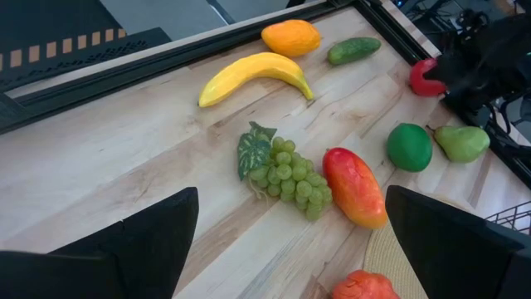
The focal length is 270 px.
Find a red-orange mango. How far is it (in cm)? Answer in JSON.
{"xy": [355, 187], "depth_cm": 34.3}
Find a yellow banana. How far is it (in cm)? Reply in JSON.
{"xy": [252, 75], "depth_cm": 39.4}
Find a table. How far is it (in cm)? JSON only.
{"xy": [124, 158], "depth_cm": 29.4}
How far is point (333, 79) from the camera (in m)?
0.508
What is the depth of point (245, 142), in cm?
33.9
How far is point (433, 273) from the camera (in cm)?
8.1
